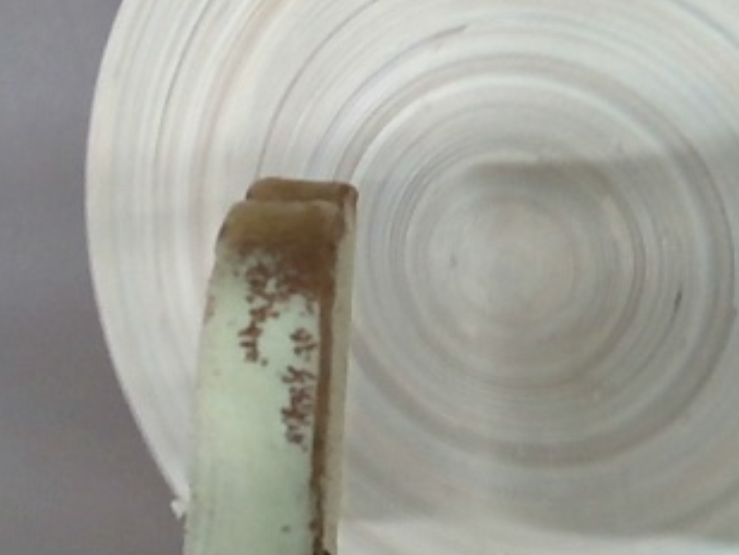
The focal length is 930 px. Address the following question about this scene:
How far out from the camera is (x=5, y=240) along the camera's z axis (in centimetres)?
41.9

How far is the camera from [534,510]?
0.31 meters

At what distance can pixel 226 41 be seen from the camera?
30.4cm

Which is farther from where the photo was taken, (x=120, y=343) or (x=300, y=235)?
(x=120, y=343)

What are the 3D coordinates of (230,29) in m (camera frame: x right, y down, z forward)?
(-0.046, -0.081, 0.302)

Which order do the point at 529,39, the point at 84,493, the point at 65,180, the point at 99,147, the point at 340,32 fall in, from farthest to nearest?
the point at 84,493
the point at 65,180
the point at 99,147
the point at 340,32
the point at 529,39

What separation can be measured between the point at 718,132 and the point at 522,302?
3.11 inches

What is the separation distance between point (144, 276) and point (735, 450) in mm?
205

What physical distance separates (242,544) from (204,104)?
220mm

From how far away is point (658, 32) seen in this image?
252 mm

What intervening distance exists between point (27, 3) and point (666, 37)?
0.856ft

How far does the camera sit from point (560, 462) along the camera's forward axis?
303 millimetres

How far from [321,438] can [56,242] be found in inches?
12.40

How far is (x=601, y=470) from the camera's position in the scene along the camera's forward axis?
0.972 ft

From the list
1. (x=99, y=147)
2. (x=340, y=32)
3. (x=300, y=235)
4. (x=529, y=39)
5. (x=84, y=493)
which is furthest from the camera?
(x=84, y=493)

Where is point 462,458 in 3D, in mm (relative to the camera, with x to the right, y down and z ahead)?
(31, 61, 318)

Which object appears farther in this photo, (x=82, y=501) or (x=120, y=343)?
(x=82, y=501)

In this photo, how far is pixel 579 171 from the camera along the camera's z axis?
0.28m

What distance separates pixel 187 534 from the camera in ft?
0.41

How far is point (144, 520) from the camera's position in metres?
0.42

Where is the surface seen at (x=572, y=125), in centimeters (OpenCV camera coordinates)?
(6.0, -4.5, 27.5)
